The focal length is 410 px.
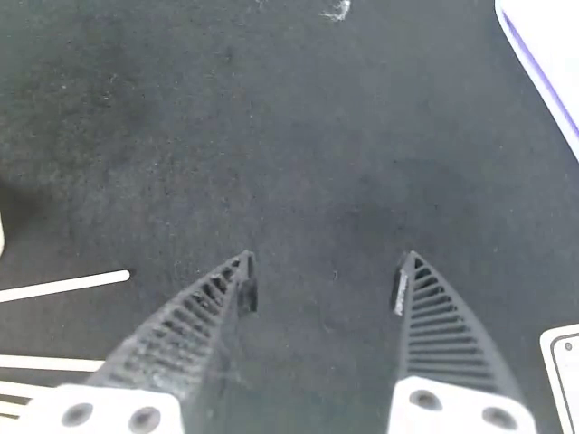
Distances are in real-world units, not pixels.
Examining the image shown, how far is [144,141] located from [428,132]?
0.175m

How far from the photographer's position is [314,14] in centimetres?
27.3

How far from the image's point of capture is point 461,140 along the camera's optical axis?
258mm

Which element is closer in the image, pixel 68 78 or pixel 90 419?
pixel 90 419

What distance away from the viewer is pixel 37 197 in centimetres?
23.6

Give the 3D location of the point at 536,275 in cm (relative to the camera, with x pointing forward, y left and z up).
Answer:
(24.1, -14.8, -3.8)

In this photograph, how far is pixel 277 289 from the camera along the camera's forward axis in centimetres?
23.2

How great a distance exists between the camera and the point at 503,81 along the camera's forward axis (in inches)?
10.58

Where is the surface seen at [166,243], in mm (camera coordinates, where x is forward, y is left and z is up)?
(235, 68, -19)

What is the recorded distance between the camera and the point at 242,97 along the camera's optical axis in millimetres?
257

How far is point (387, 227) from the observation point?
0.243 m

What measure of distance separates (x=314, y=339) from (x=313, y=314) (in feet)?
0.044

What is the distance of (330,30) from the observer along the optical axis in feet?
0.888

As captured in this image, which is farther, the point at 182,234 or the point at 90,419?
the point at 182,234

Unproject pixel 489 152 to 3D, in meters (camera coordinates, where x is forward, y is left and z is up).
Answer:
(0.257, -0.128, 0.037)

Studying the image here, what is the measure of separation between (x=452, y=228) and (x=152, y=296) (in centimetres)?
17.8

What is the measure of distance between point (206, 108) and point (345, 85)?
8.9cm

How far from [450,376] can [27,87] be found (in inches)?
10.84

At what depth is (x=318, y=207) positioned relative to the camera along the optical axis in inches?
9.60
